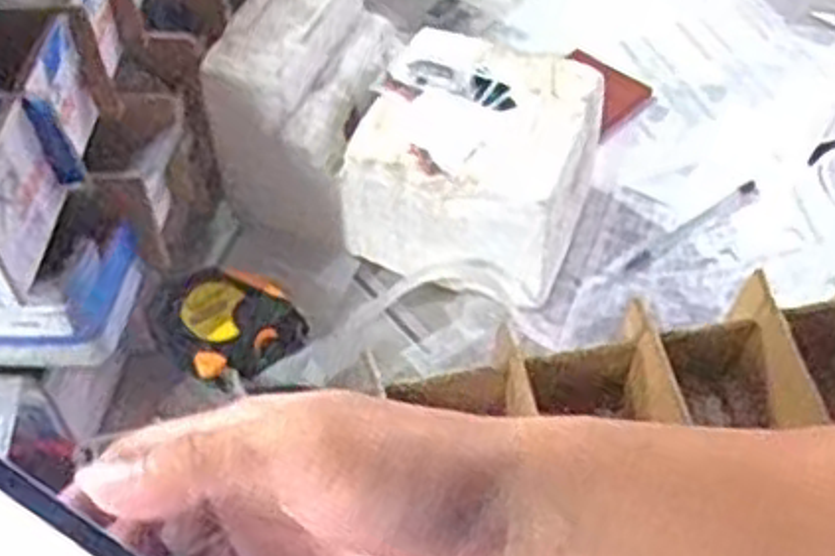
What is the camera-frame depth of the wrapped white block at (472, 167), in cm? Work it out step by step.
Edges: (500, 44), (437, 282)
Real size parallel to the image plane ≈ 16.6 cm
Size in pixels = √((500 − 437)² + (282 − 44)²) = 246 px
Focal length ≈ 1100 px
Depth = focal length × real size / size in pixels = 1100 × 16.6 / 246 = 74.2 cm
